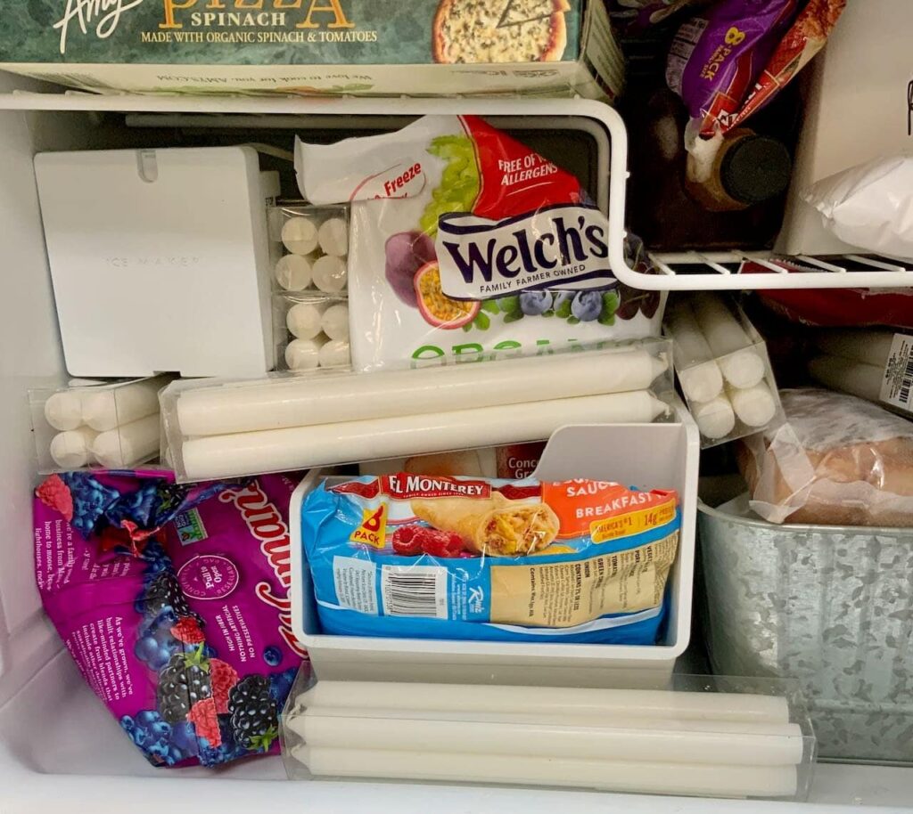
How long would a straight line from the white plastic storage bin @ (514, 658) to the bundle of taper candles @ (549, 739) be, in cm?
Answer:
The white plastic storage bin @ (514, 658) and the bundle of taper candles @ (549, 739) are 4.7cm apart.
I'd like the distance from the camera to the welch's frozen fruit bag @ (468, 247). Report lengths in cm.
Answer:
The depth of the welch's frozen fruit bag @ (468, 247) is 62.3cm.
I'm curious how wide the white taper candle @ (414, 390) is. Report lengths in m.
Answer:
The width across the white taper candle @ (414, 390) works out to 0.021m.
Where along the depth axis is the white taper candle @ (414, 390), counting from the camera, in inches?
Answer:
Measured from the camera, the white taper candle @ (414, 390) is 23.6in away.
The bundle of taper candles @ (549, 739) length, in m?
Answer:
The longest visible dimension of the bundle of taper candles @ (549, 739) is 0.255m.
